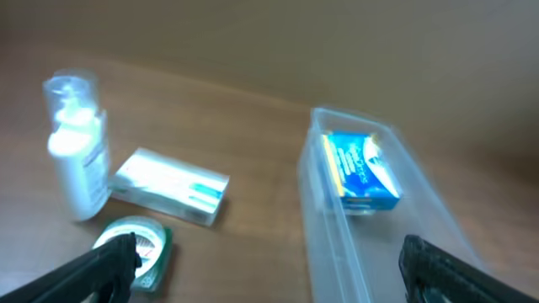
the bottle approach depth from the fingertips (centimeters): 13
forward gap from fingertips along the tool axis to the blue box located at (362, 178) (centimeters): 21
the blue box left or right of hand: right
the bottle left-right relation to gripper: left
